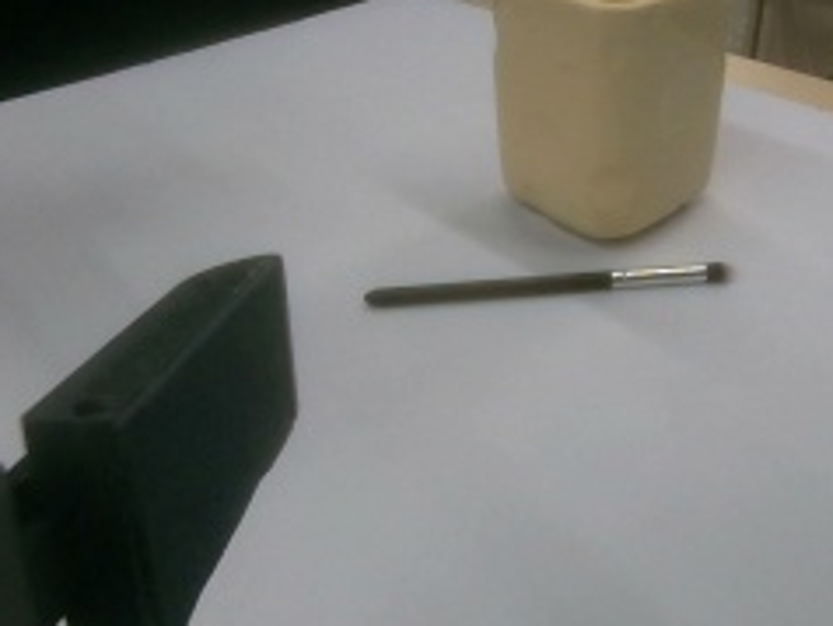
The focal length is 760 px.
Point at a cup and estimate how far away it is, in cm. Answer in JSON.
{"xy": [603, 85], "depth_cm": 29.9}
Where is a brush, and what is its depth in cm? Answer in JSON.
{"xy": [540, 285], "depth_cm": 32.2}
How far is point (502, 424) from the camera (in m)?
0.26
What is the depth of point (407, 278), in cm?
33.1
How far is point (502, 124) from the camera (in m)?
0.36
